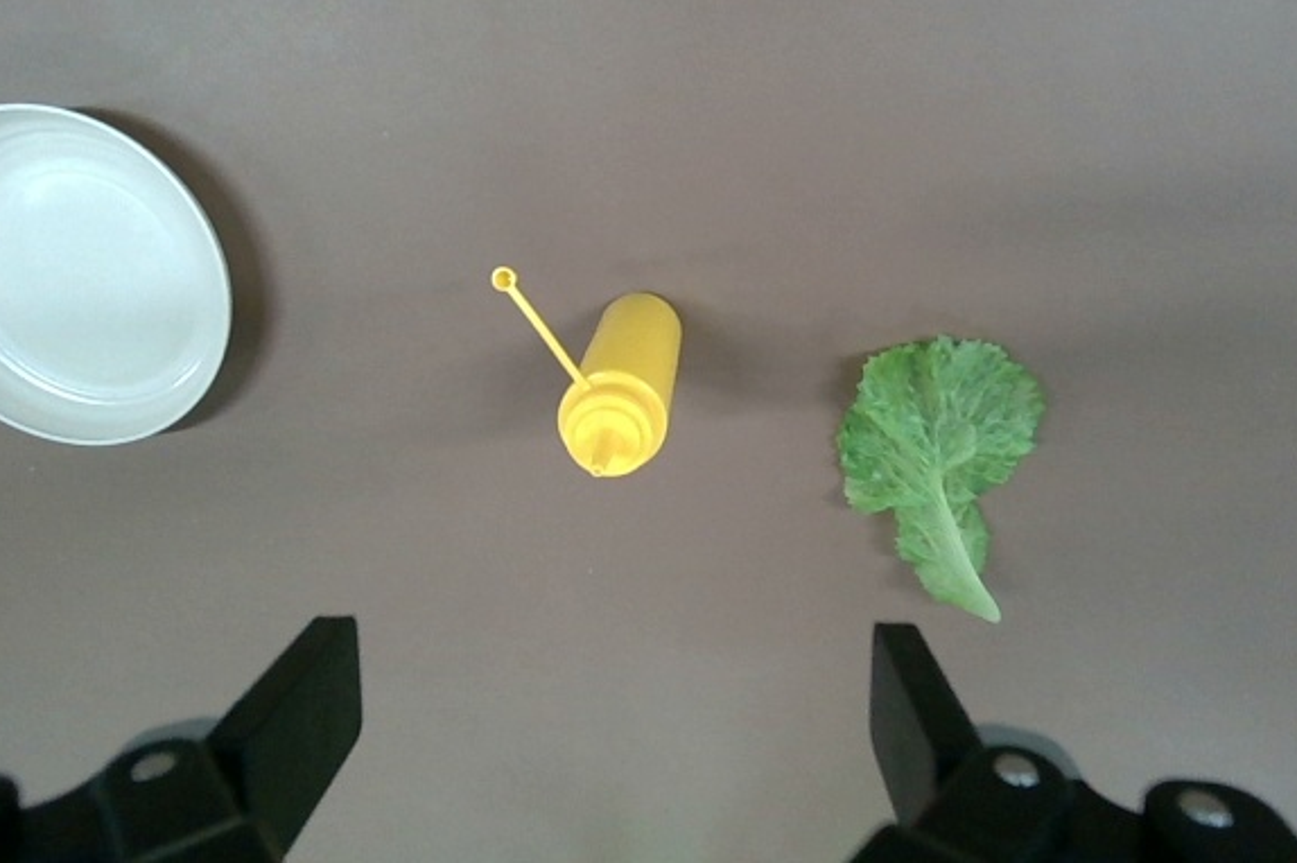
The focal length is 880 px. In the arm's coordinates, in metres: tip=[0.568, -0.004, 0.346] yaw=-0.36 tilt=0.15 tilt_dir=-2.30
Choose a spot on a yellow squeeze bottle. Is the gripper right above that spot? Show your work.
Yellow squeeze bottle: pixel (613, 416)
Where the gripper would land: (688, 277)
Gap right in the picture ≈ -0.025 m
Gap up in the picture ≈ -0.029 m
Picture right, in the arm's axes = (cos(yaw), sin(yaw)) = (cos(-0.36), sin(-0.36)) = (0.936, -0.352)
Picture up, in the arm's axes = (-sin(yaw), cos(yaw)) = (0.352, 0.936)
Move = gap right × picture right + gap up × picture up = -0.025 × (0.936, -0.352) + (-0.029) × (0.352, 0.936) = (-0.034, -0.018) m
New position = tip + move = (0.568, -0.004) + (-0.034, -0.018) = (0.534, -0.022) m
Distance to move = √((-0.034)² + (-0.018)²) = 0.038 m
Lined up (within 0.02 m)? 0.038 ≥ 0.02, so no
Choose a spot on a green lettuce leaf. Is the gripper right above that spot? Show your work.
Green lettuce leaf: pixel (938, 428)
Where the gripper would land: (688, 277)
Gap right in the picture ≈ 0.141 m
Gap up in the picture ≈ -0.083 m
Picture right, in the arm's axes = (cos(yaw), sin(yaw)) = (cos(-0.36), sin(-0.36)) = (0.936, -0.352)
Picture up, in the arm's axes = (-sin(yaw), cos(yaw)) = (0.352, 0.936)
Move = gap right × picture right + gap up × picture up = 0.141 × (0.936, -0.352) + (-0.083) × (0.352, 0.936) = (0.103, -0.127) m
New position = tip + move = (0.568, -0.004) + (0.103, -0.127) = (0.671, -0.131) m
Distance to move = √(0.103² + (-0.127)²) = 0.164 m
Lined up (within 0.02 m)? 0.164 ≥ 0.02, so no
